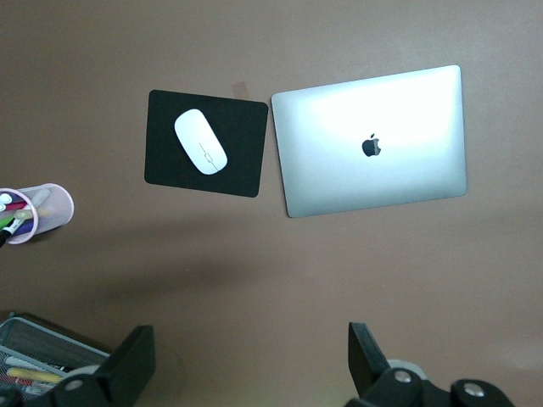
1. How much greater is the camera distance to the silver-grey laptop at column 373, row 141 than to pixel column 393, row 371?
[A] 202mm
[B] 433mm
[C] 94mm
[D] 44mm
B
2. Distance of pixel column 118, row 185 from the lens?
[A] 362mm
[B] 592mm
B
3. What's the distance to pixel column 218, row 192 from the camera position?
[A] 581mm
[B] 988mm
A
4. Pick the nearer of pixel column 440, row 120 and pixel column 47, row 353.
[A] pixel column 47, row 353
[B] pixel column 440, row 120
B
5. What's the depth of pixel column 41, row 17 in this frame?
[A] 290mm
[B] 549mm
B
